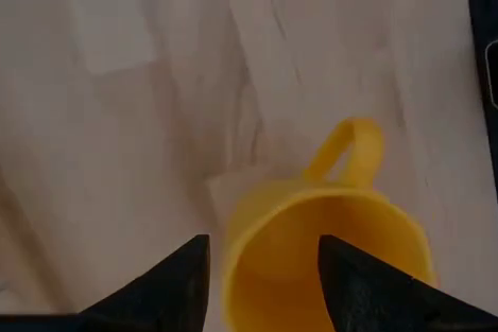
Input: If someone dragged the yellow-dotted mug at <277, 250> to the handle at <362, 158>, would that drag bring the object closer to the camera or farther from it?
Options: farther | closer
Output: closer
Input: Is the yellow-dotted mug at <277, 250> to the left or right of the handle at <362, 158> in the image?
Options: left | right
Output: left
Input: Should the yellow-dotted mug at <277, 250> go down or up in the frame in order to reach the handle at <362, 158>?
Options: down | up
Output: up
